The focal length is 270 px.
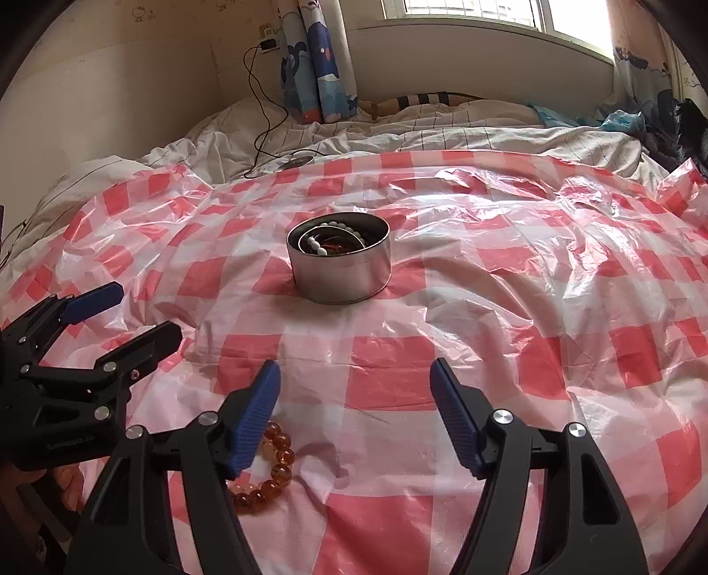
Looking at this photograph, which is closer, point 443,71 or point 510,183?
point 510,183

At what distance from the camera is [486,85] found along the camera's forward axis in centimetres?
69.6

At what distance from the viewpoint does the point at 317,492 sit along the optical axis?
12.3 cm

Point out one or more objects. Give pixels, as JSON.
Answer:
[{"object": "white bead bracelet", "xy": [329, 241]}]

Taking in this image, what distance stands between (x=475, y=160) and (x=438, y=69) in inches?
26.60

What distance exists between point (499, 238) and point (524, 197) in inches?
6.47

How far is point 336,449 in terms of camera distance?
14.2cm

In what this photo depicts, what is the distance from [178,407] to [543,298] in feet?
1.009

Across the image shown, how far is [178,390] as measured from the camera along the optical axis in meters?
0.187

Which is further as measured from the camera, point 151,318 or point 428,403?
point 151,318

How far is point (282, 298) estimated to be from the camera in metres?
0.250

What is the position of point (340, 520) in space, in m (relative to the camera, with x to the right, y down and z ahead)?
(-0.008, 0.117, 0.106)

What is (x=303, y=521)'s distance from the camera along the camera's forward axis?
10.9 centimetres

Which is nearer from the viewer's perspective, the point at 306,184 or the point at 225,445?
the point at 225,445

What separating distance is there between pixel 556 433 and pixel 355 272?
187mm

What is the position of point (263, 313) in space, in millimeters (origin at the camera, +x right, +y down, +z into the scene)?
(-81, 15, 232)

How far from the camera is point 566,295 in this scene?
0.180m

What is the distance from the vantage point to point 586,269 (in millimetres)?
191
